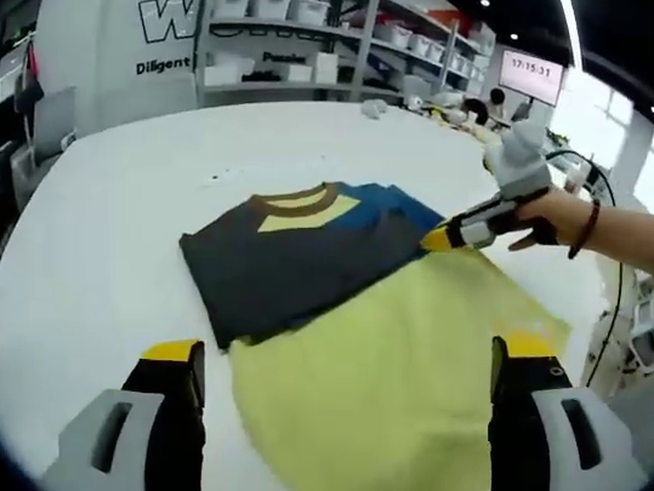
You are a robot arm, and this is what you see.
closest to lens, the yellow-green template at (398, 386) or the spot at (219, 156)	The yellow-green template at (398, 386).
the spot at (513, 355) z-depth	8 cm.
farthest of the garment at (300, 257) and the spot at (195, 112)	The spot at (195, 112).
the spot at (473, 141) observed depth	98 cm.
the spot at (374, 218) distance from viewpoint	36 cm.
closest between the spot at (328, 34) and the spot at (377, 249)	The spot at (377, 249).
